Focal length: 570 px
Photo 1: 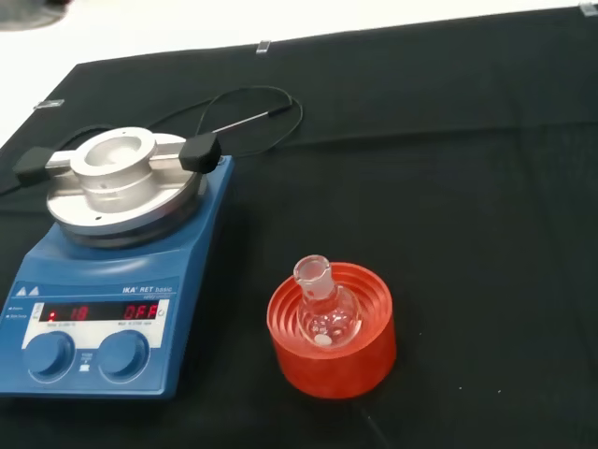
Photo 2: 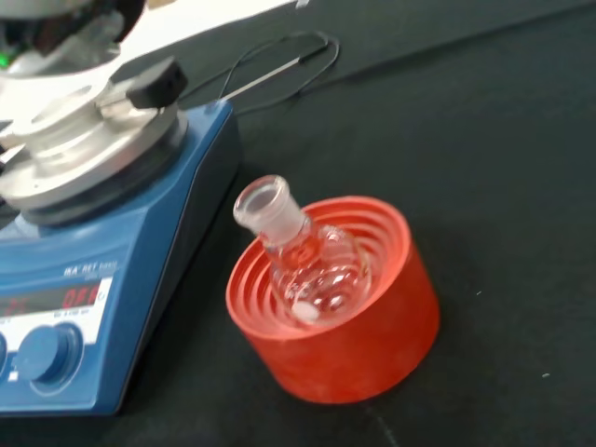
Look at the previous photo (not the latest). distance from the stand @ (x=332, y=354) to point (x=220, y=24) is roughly 80 centimetres
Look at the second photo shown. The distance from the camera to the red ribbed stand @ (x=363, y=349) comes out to 24 centimetres.
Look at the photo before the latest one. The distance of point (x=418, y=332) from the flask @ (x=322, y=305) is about 9 centimetres.
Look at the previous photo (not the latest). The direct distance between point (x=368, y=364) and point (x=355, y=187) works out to 24 centimetres.
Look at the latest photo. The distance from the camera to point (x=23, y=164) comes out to 42 centimetres.
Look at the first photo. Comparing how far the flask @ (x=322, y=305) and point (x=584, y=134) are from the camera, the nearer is the flask @ (x=322, y=305).
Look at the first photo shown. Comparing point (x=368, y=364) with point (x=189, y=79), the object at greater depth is point (x=189, y=79).
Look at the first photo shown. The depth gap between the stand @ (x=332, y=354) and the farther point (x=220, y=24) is 64 centimetres.
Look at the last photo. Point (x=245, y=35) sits 77 centimetres from the camera.
